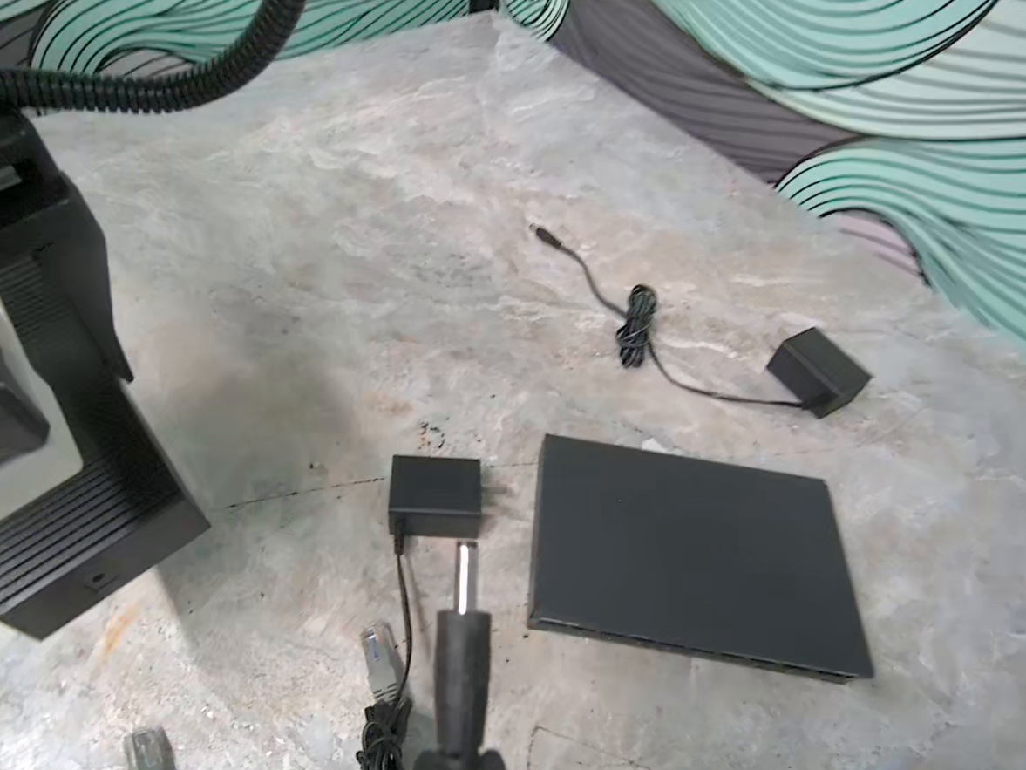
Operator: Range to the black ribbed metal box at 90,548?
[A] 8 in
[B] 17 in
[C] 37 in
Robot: [A] 8 in
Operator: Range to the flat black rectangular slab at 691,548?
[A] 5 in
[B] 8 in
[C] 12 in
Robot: [C] 12 in
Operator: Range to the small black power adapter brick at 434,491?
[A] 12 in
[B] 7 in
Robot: [A] 12 in
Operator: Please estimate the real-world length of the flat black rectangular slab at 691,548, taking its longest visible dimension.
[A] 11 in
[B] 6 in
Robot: [B] 6 in
